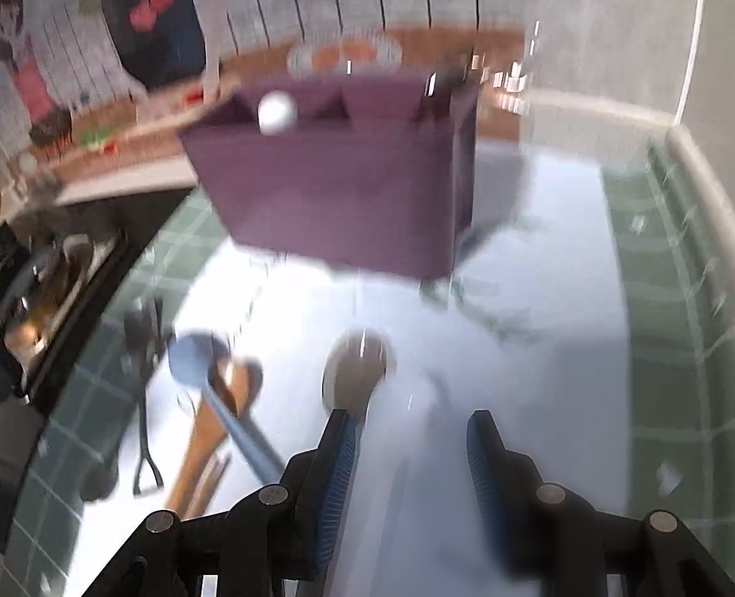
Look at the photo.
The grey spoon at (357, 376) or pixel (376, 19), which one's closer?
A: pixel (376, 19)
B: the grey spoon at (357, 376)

B

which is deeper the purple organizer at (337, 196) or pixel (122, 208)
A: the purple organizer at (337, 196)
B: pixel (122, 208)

B

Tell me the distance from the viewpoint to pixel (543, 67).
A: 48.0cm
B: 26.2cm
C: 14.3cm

B

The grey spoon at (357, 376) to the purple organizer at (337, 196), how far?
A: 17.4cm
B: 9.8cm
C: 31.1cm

B

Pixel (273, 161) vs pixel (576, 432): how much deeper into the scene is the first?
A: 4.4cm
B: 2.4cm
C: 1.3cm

A

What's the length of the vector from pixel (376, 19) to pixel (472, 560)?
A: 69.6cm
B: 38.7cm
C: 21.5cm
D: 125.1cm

B

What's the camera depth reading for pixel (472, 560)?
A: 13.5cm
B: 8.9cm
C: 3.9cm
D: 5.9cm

A

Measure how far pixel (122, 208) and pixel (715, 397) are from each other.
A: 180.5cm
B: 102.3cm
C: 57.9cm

C

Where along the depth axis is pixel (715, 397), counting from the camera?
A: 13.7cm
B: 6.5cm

A

